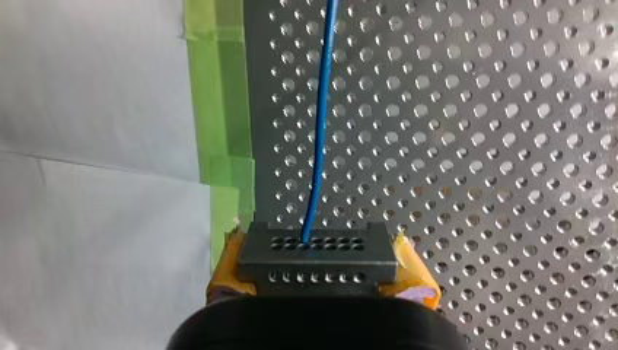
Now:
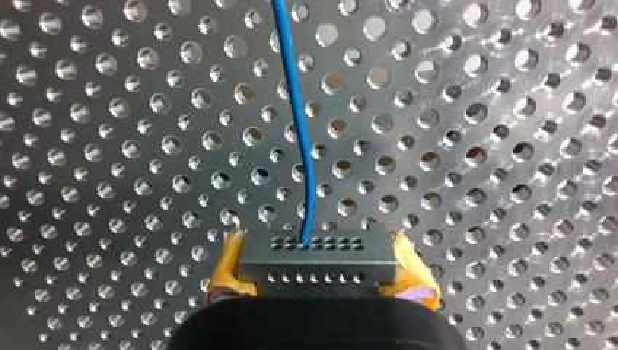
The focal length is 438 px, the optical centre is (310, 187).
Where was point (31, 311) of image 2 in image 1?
out of view
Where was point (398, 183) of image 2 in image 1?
[557, 341]
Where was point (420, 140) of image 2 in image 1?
[577, 319]
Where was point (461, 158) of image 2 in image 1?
[602, 334]
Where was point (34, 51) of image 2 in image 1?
[348, 224]
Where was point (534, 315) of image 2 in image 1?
out of view
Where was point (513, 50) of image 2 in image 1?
out of view
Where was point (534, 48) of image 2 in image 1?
out of view
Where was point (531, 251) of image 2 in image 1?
out of view
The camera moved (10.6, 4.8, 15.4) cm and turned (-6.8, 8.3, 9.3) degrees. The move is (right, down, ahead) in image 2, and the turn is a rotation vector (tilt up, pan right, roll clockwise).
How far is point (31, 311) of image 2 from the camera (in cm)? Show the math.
Same point in image 1: out of view, so can't triangulate
Depth ≈ 26.1 cm
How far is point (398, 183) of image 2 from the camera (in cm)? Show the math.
Same point in image 1: (557, 341)
Lens distortion: small
Corrected for the turn = (557, 341) rotated by (6.8, -8.3, -9.3) degrees = (489, 244)
Shift in x = 489 - 398 = 91 px
Pixels from centre = 489 - 310 = 179 px
Depth = (focal length * move right - pixels from centre * move ahead) / shift = (438 * 10.6 - 179 * 15.4) / 91 = (4642.8 - 2756.6) / 91 = 1886.2 / 91 = 20.7 cm
